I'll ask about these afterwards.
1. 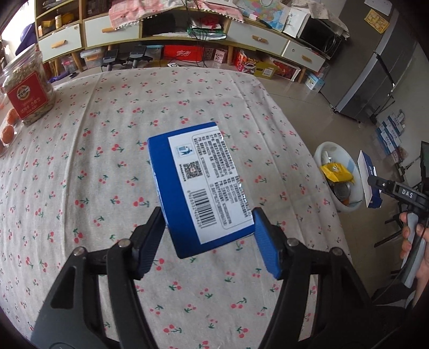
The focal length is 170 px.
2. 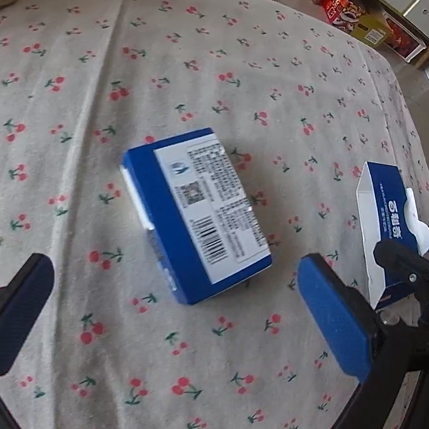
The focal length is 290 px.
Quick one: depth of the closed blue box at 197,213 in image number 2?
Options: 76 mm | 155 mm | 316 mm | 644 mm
155 mm
